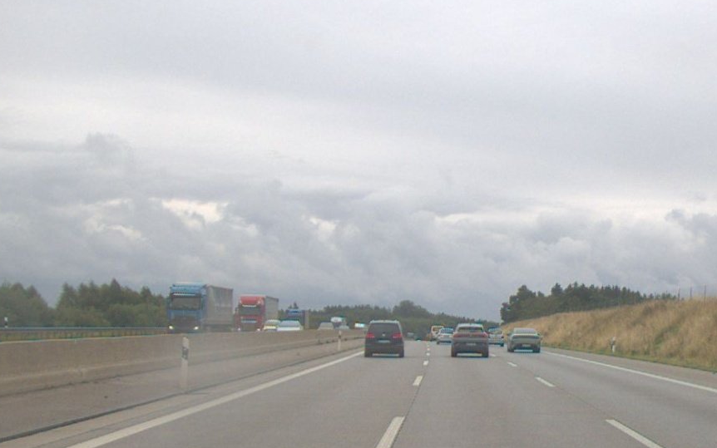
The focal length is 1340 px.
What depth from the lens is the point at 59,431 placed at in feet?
63.4

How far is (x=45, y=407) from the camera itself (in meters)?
22.9

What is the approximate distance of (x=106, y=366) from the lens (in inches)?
1243

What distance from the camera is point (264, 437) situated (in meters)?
17.9

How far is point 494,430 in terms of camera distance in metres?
19.2

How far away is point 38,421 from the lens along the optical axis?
2023 cm

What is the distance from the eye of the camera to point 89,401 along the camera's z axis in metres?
24.5

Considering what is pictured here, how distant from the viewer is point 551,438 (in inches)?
709
